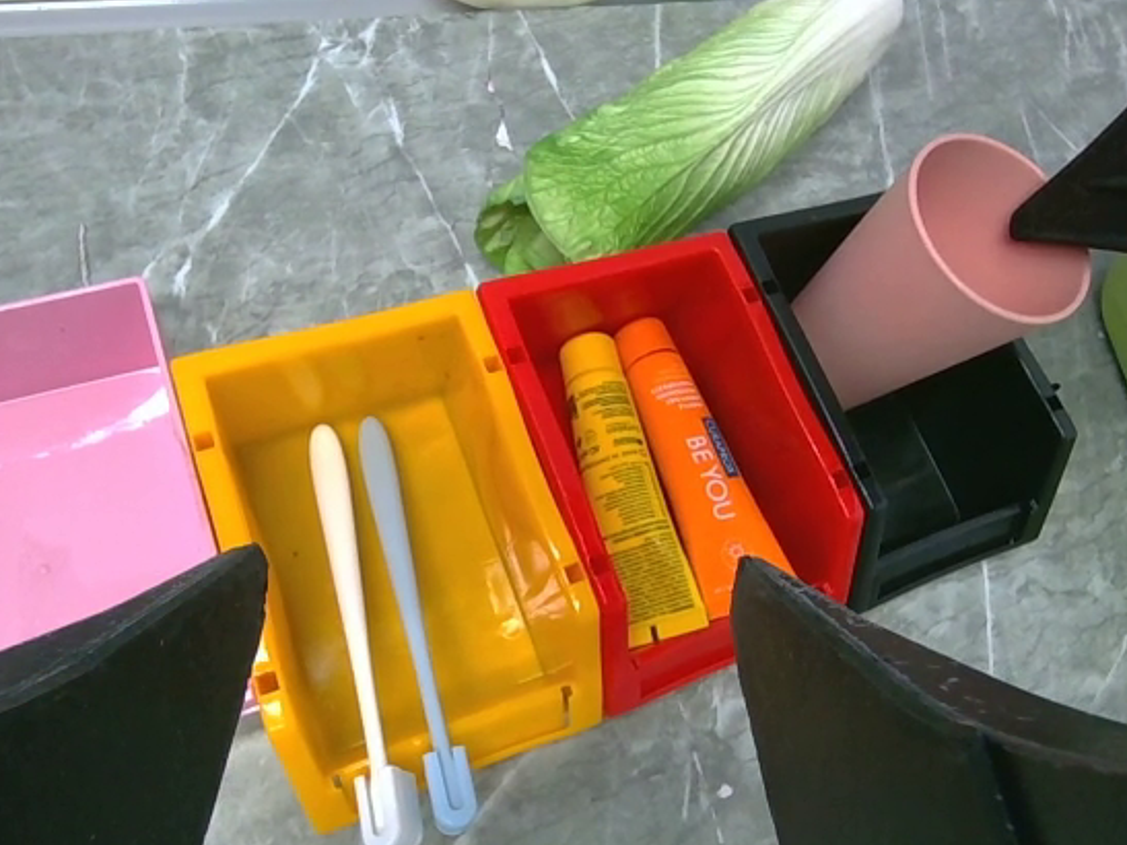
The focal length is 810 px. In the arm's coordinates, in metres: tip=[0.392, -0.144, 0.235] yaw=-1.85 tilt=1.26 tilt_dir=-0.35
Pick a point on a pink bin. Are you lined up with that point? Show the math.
Pink bin: at (40, 497)
Going straight down, the gripper lands at: (425, 684)
Offset right in the image ≈ -0.166 m
Offset up in the image ≈ 0.076 m
Image right, in the arm's axes = (cos(yaw), sin(yaw)) = (cos(-1.85), sin(-1.85)) = (-0.276, -0.961)
Image up, in the arm's axes = (-sin(yaw), cos(yaw)) = (0.961, -0.276)
Move = offset right × image right + offset up × image up = -0.166 × (-0.276, -0.961) + 0.076 × (0.961, -0.276) = (0.119, 0.139) m
Goal = tip + move = (0.392, -0.144) + (0.119, 0.139) = (0.511, -0.005) m
Distance to move = √(0.119² + 0.139²) = 0.183 m
Lined up (within 0.02 m)? 0.183 ≥ 0.02, so no
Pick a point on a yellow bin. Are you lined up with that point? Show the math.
Yellow bin: at (505, 590)
Going straight down, the gripper lands at: (425, 684)
Offset right in the image ≈ 0.036 m
Offset up in the image ≈ 0.047 m
Image right, in the arm's axes = (cos(yaw), sin(yaw)) = (cos(-1.85), sin(-1.85)) = (-0.276, -0.961)
Image up, in the arm's axes = (-sin(yaw), cos(yaw)) = (0.961, -0.276)
Move = offset right × image right + offset up × image up = 0.036 × (-0.276, -0.961) + 0.047 × (0.961, -0.276) = (0.035, -0.048) m
Goal = tip + move = (0.392, -0.144) + (0.035, -0.048) = (0.427, -0.192) m
Distance to move = √(0.035² + (-0.048)²) = 0.059 m
Lined up (within 0.02 m)? 0.059 ≥ 0.02, so no
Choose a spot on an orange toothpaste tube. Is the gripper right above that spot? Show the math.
Orange toothpaste tube: at (722, 522)
Going straight down, the gripper lands at: (425, 684)
Offset right in the image ≈ 0.125 m
Offset up in the image ≈ 0.072 m
Image right, in the arm's axes = (cos(yaw), sin(yaw)) = (cos(-1.85), sin(-1.85)) = (-0.276, -0.961)
Image up, in the arm's axes = (-sin(yaw), cos(yaw)) = (0.961, -0.276)
Move = offset right × image right + offset up × image up = 0.125 × (-0.276, -0.961) + 0.072 × (0.961, -0.276) = (0.035, -0.140) m
Goal = tip + move = (0.392, -0.144) + (0.035, -0.140) = (0.427, -0.284) m
Distance to move = √(0.035² + (-0.140)²) = 0.144 m
Lined up (within 0.02 m)? 0.144 ≥ 0.02, so no
